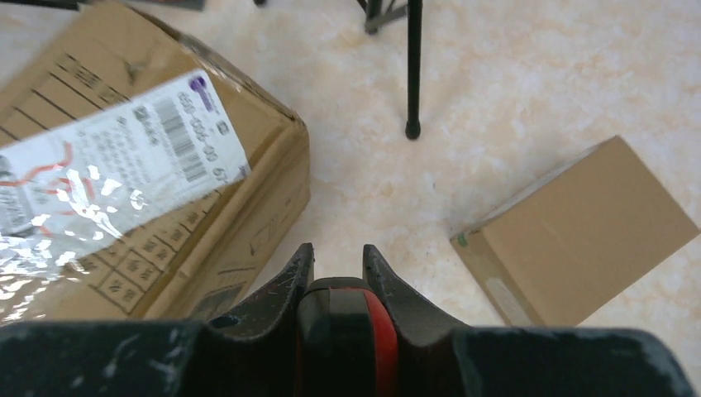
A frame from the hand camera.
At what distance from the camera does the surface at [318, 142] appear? Approx. 44.4 cm.
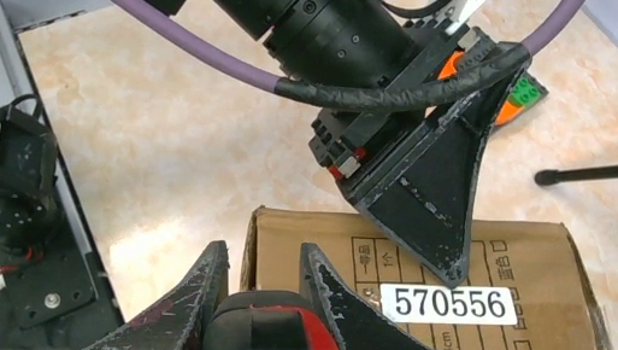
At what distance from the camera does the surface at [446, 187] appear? Approx. 25.1 cm.
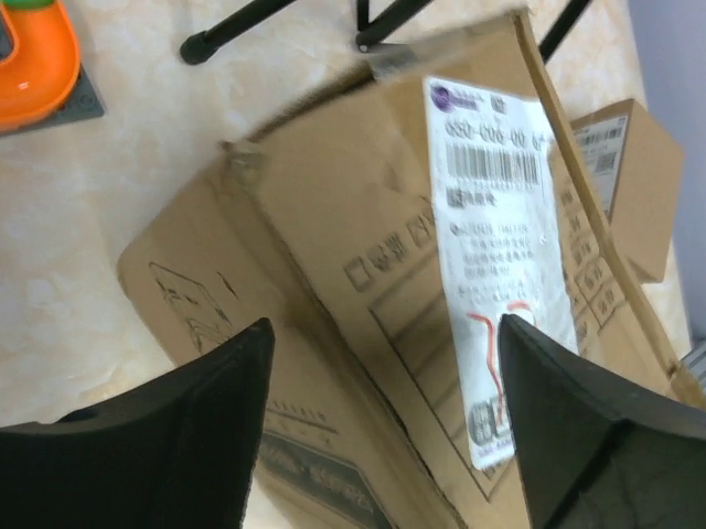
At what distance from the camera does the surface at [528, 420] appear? Approx. 11.8 cm.
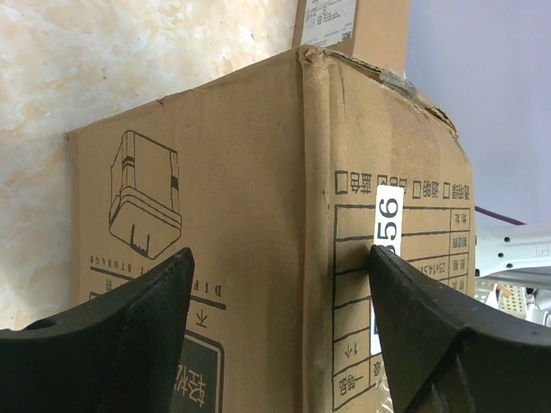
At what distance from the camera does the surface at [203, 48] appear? Approx. 37.5 cm.
